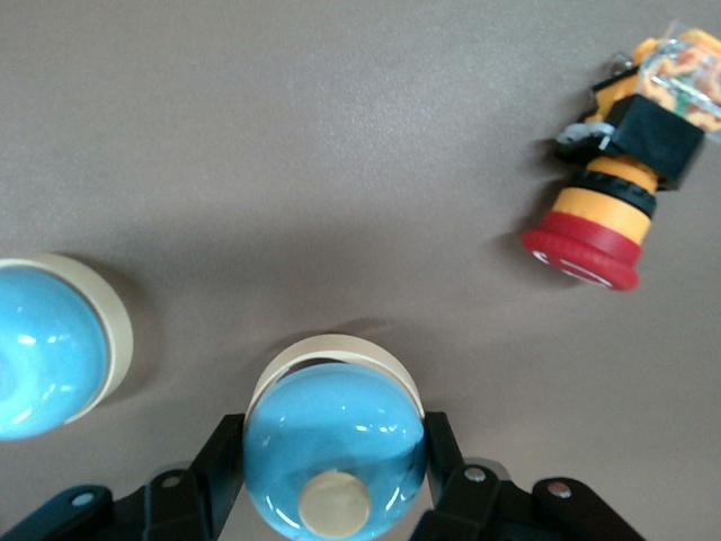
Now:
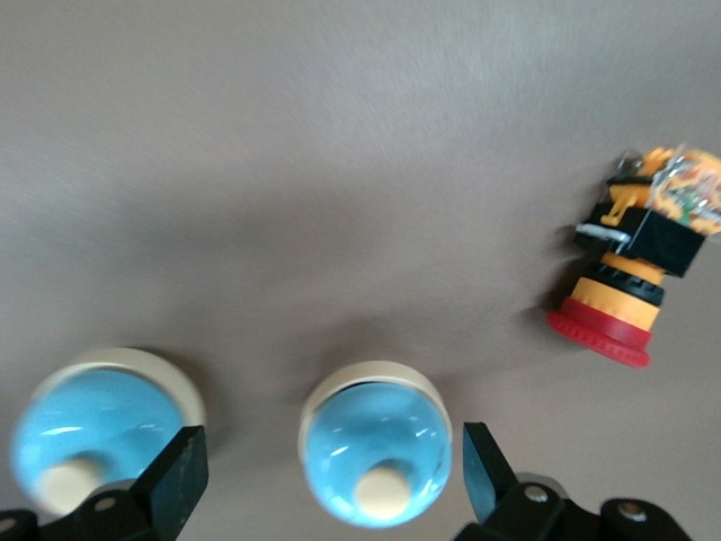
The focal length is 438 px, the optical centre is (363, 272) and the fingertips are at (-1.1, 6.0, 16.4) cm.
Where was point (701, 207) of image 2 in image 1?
[699, 98]
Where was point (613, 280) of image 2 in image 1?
[597, 183]
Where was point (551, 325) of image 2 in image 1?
[529, 246]
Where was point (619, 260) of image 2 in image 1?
[604, 164]
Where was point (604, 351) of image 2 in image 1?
[587, 263]
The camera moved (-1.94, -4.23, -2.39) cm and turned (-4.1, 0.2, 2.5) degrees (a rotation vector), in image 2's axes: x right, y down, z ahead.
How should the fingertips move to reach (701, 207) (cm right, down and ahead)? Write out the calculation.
Same point in image 1: (699, 98)
Lens distortion: small
Corrected for the turn = (699, 98) rotated by (4.1, -0.2, -2.5) degrees = (699, 46)
Shift in y = 46 - 207 = -161 px
Pixels from centre = 46 - 272 = -226 px
Depth = (focal length * move down - pixels from centre * move ahead) / shift = (438 * (-4.23) - (-226) * (-2.39)) / (-161) = (-1852.74 - 540.14) / (-161) = -2392.88 / (-161) = 14.9 cm
Right of the camera: about 11.7 cm
Down from the camera: about -2.2 cm
From the fingertips = (right, down, depth) - fingertips = (11.7, -2.2, 14.9) - (-1.1, 6.0, 16.4) = (12.8, -8.2, -1.5) cm
Between the fingers? no
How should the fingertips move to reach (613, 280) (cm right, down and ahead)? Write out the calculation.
Same point in image 1: (597, 183)
Lens distortion: small
Corrected for the turn = (597, 183) rotated by (4.1, -0.2, -2.5) degrees = (594, 140)
Shift in y = 140 - 280 = -140 px
Pixels from centre = 140 - 272 = -132 px
Depth = (focal length * move down - pixels from centre * move ahead) / shift = (438 * (-4.23) - (-132) * (-2.39)) / (-140) = (-1852.74 - 315.48) / (-140) = -2168.22 / (-140) = 15.5 cm
Right of the camera = (x - centre x) * depth / focal length = (613 - 363) * 15.5 / 438 = 8.8 cm
Down from the camera = (y - centre y) * depth / focal length = (280 - 272) * 15.5 / 438 = 0.3 cm
From the fingertips = (right, down, depth) - fingertips = (8.8, 0.3, 15.5) - (-1.1, 6.0, 16.4) = (9.9, -5.7, -0.9) cm
Between the fingers? no
